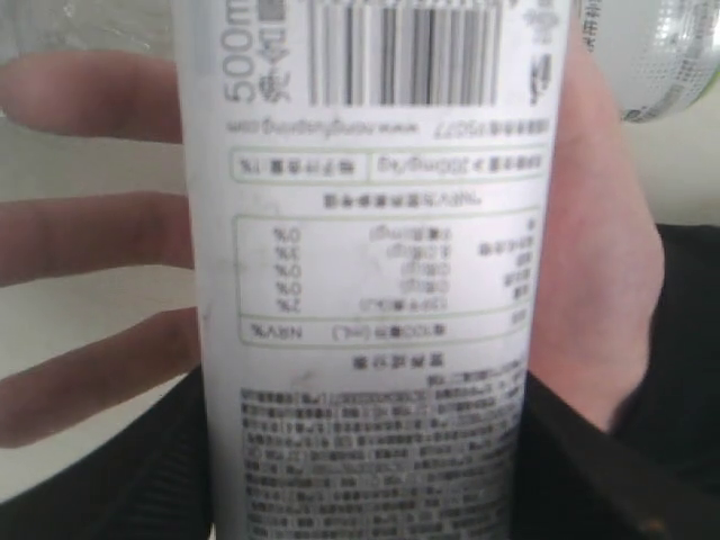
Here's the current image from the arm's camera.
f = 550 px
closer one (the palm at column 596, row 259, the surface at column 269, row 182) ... the surface at column 269, row 182
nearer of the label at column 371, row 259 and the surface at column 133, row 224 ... the label at column 371, row 259
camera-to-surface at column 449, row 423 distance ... 3.4 in
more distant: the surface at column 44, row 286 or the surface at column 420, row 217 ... the surface at column 44, row 286
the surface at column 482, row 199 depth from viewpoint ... 3.0 in
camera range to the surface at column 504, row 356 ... 3.4 in
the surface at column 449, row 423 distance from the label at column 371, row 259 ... 1.2 in
